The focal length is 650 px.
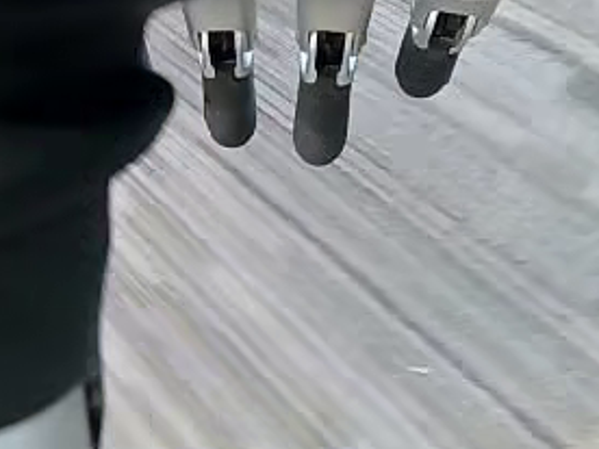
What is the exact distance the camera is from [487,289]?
1.913 ft

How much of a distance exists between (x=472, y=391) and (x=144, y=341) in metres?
0.376

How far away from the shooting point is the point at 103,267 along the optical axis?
72mm

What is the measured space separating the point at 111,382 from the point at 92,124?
0.787 metres

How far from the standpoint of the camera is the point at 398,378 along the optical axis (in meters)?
0.620

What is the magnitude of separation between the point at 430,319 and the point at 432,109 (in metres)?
0.193

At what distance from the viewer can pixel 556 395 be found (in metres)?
0.553

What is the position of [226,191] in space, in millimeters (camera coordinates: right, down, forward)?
(-81, -37, 726)

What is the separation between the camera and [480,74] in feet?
1.938

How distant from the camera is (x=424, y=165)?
614 mm

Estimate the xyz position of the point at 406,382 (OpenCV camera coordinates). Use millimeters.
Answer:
(97, 142, 615)

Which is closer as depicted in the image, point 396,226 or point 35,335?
point 35,335

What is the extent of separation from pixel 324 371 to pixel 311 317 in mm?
53

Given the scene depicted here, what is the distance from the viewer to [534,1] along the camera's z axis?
56.9 cm

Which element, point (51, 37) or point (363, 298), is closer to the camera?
point (51, 37)

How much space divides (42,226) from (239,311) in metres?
0.658

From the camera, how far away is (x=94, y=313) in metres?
0.070

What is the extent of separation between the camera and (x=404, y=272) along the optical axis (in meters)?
0.620

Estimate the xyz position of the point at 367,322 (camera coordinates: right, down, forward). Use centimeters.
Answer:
(6.4, 9.1, 63.6)

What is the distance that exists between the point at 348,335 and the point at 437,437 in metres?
0.117
